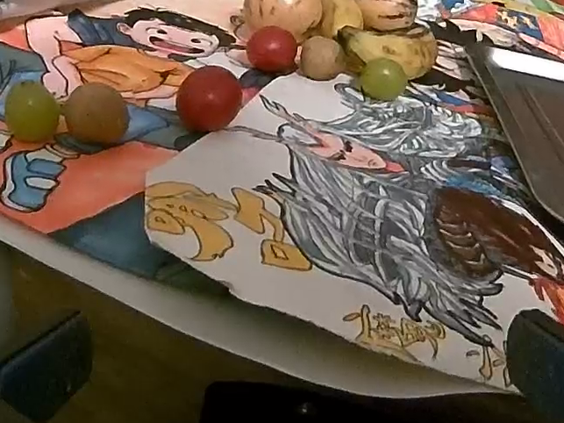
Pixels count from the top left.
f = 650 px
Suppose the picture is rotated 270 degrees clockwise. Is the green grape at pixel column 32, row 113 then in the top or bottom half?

Bottom

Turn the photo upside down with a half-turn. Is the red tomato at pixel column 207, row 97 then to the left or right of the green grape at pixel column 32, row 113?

Left

